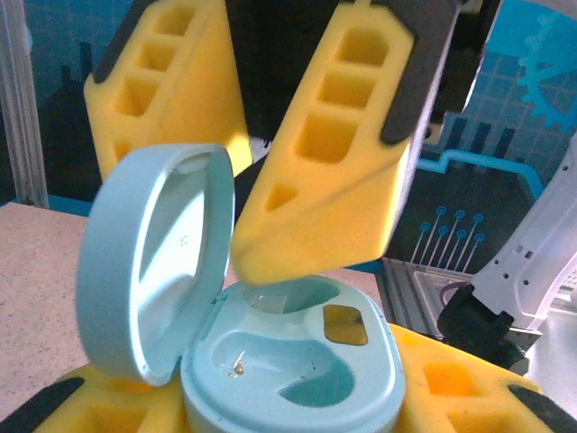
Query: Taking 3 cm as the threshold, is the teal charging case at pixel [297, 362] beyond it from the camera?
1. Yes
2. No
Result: 1
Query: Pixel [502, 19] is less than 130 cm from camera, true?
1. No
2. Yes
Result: 2
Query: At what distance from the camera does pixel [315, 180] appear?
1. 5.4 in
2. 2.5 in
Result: 2
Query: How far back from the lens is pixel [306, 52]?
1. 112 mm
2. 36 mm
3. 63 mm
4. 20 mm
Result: 1
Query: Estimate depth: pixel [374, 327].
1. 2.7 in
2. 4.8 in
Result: 1
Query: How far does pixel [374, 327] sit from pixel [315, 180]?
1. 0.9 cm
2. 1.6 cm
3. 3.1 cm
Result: 3
